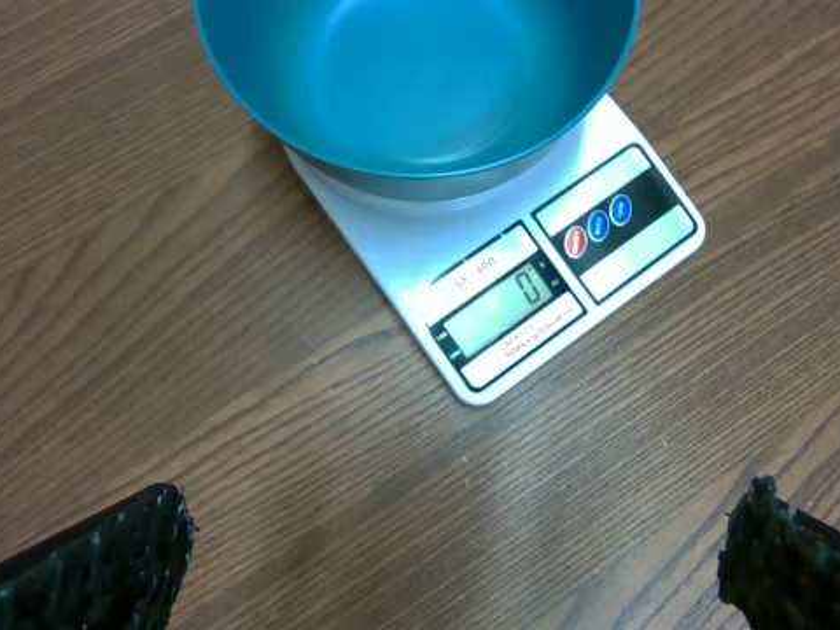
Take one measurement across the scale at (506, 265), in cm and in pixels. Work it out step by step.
Physical span ~ 15.1 cm
Edges: (378, 284), (623, 112)
Span in pixels = sqrt((623 - 378)**2 + (284 - 112)**2) = 299 px
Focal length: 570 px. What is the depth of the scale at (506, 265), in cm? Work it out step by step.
Depth = focal length * physical span / span in pixels = 570 * 15.1 / 299 = 28.8 cm
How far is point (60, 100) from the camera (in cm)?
30.7
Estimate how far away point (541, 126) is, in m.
0.257
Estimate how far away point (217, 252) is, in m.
0.291
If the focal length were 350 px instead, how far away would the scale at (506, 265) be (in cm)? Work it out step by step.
Depth = focal length * physical span / span in pixels = 350 * 15.1 / 299 = 17.7 cm
